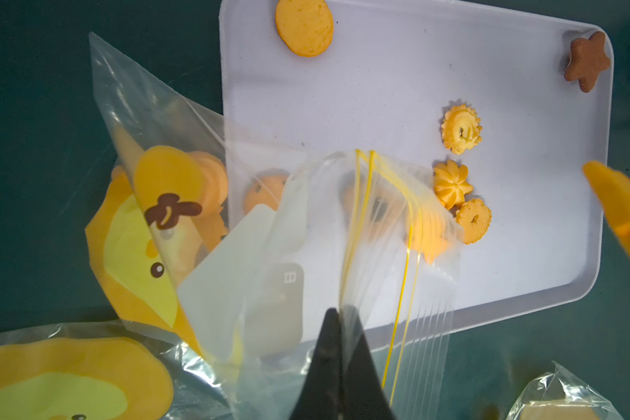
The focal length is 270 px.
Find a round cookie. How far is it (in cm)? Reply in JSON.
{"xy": [304, 16], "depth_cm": 18.9}
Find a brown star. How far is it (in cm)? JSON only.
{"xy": [591, 60], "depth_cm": 26.4}
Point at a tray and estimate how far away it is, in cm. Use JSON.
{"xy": [420, 53], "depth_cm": 22.5}
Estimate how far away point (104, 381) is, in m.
0.169
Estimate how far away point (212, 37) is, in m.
0.181
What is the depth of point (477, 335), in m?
0.270
